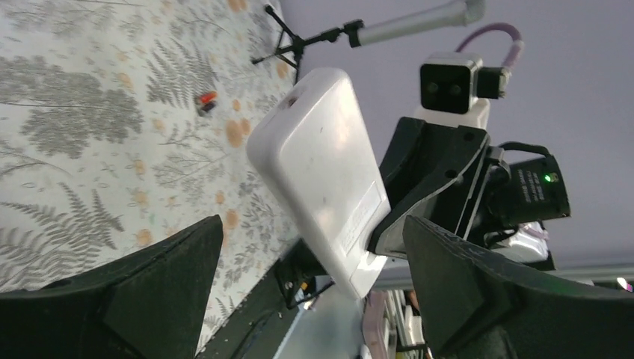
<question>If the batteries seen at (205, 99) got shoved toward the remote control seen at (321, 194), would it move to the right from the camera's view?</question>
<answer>yes</answer>
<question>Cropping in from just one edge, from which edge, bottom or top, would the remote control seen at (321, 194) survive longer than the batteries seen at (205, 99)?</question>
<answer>top</answer>
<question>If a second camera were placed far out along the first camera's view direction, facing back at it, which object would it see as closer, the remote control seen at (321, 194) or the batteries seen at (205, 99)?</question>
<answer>the batteries</answer>
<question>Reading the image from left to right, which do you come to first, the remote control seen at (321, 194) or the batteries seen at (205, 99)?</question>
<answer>the batteries</answer>
